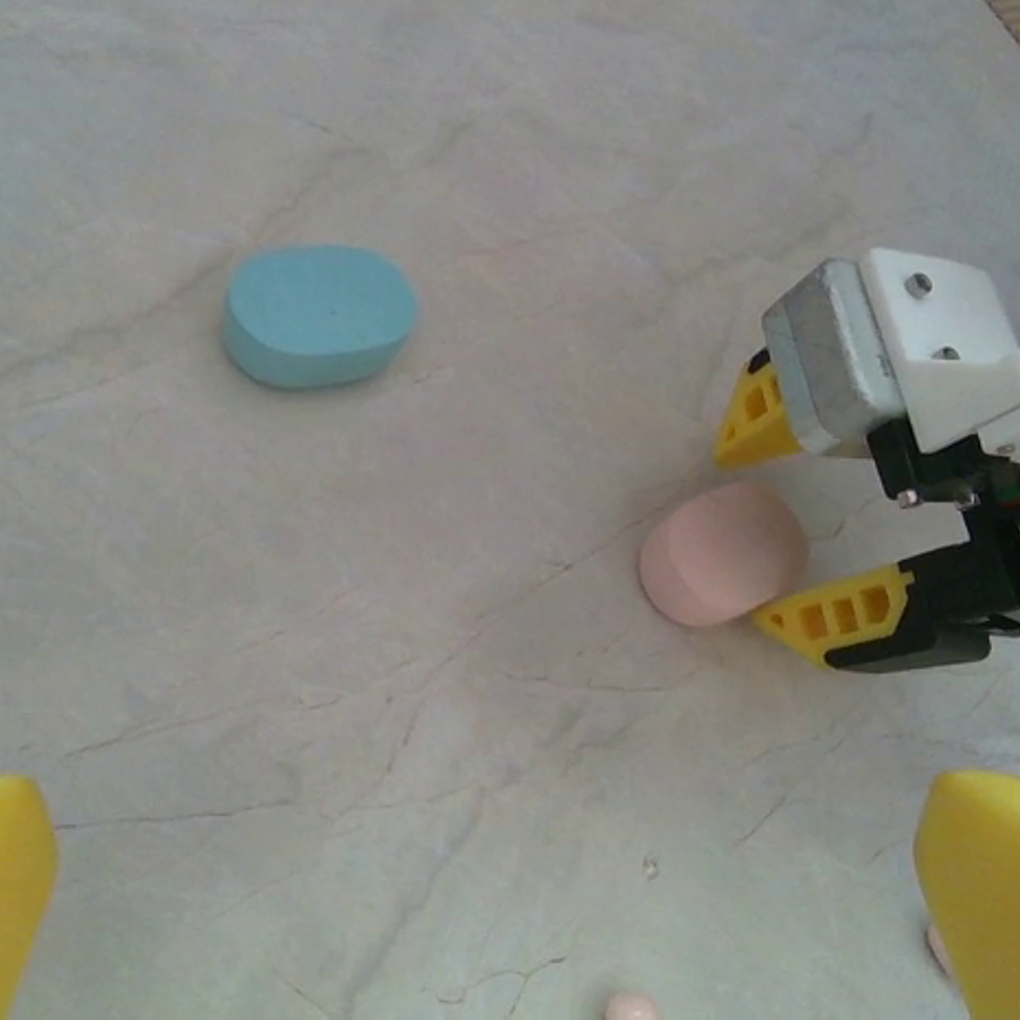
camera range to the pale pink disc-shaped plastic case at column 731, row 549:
280 millimetres
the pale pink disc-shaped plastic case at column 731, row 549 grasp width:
40 millimetres
